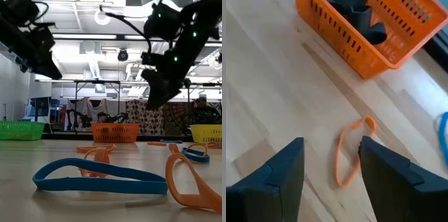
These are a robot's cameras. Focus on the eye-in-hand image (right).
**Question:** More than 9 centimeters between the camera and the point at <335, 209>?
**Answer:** Yep

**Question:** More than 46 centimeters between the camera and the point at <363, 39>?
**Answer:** Nope

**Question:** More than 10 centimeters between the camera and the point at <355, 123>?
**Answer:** Yep

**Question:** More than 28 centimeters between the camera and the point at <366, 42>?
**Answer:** Nope

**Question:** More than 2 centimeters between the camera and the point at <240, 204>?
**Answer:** Yep

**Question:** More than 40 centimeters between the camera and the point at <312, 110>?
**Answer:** Nope

